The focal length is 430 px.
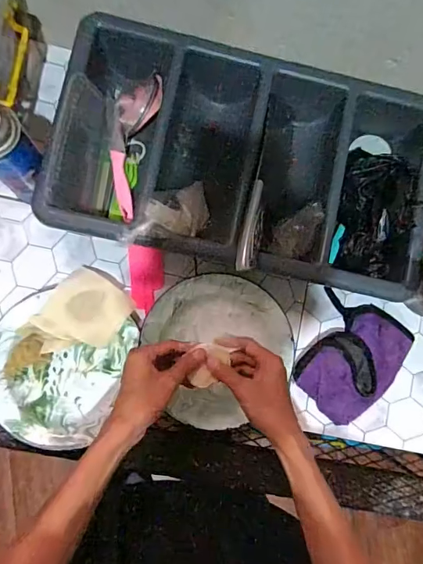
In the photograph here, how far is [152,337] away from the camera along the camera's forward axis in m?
0.61

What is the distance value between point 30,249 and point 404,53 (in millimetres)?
580

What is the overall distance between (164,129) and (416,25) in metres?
0.33

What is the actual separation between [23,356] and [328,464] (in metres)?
0.46

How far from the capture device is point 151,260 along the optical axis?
2.149 feet

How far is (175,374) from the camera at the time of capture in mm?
491

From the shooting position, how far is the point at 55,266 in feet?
2.13

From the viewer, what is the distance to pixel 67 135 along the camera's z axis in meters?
0.58

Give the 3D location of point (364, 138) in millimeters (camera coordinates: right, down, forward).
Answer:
(241, -224, 683)

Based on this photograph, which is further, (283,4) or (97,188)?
(97,188)

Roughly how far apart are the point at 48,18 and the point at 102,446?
0.59 metres

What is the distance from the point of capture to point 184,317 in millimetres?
632

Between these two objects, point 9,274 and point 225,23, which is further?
point 9,274

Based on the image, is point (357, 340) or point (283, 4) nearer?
point (283, 4)

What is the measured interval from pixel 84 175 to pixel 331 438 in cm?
52.9

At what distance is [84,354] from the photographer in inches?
24.45

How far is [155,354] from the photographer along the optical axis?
49.5cm

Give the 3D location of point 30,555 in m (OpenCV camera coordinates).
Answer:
(-0.151, 0.230, 0.357)

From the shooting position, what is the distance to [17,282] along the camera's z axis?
64.0 cm

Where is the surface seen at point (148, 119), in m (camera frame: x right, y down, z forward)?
(-0.086, -0.223, 0.616)

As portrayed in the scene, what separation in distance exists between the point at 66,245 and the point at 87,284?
85 millimetres
